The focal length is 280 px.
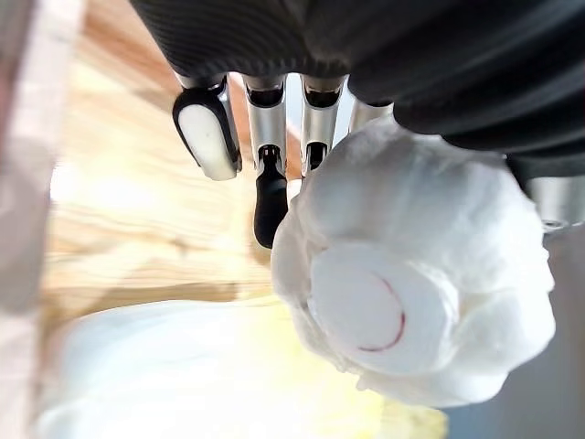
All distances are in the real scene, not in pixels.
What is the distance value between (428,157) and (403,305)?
0.133 ft

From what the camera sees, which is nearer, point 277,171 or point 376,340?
point 376,340

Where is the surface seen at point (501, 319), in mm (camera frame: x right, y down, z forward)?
(49, 22, 67)

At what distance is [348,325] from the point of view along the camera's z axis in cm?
8.8

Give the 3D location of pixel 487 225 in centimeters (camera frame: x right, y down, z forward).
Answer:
(4.4, -0.1, 6.5)

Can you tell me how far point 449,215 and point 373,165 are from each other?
0.084 ft

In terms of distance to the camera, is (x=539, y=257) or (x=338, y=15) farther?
(x=539, y=257)

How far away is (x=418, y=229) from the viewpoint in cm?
6.9

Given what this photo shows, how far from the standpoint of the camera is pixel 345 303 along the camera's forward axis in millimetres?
86

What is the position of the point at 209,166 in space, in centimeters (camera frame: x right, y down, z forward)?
(-4.0, -2.7, 12.4)

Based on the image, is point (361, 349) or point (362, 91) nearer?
point (362, 91)

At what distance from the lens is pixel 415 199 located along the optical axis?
70 mm

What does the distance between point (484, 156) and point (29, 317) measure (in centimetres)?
29.1

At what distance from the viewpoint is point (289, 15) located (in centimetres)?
6.1

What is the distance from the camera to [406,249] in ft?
0.238

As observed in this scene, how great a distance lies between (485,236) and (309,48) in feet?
0.197

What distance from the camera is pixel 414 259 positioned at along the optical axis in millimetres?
72

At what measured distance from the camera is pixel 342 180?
0.084m

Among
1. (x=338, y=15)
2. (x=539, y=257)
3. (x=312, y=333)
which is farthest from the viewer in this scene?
(x=312, y=333)

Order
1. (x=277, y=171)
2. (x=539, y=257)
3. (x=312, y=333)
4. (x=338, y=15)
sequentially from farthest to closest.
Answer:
(x=277, y=171) > (x=312, y=333) > (x=539, y=257) > (x=338, y=15)

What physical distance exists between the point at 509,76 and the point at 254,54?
0.058 meters

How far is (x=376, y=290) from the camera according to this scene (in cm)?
8.1

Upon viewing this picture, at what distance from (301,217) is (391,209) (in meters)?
0.031
